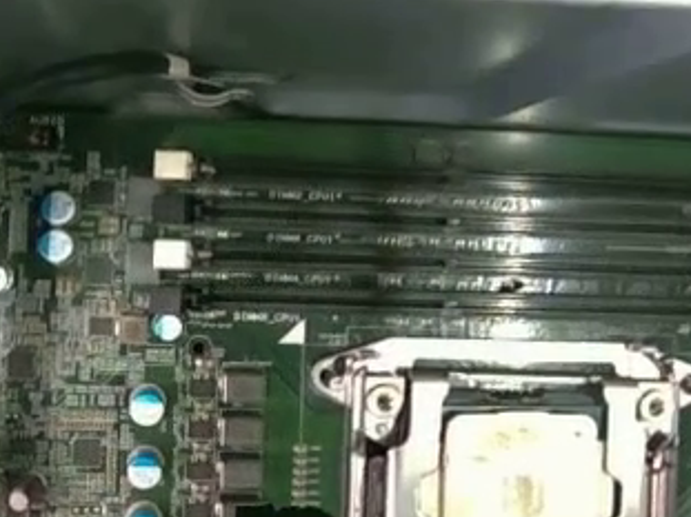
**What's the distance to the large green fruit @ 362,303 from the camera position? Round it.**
Can't see any large green fruit.

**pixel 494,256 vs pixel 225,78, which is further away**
Pixel 494,256.

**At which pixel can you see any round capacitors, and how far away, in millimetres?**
145,462, 205 mm

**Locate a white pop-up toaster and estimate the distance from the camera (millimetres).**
Not found.

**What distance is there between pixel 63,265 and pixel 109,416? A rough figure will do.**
38 mm.

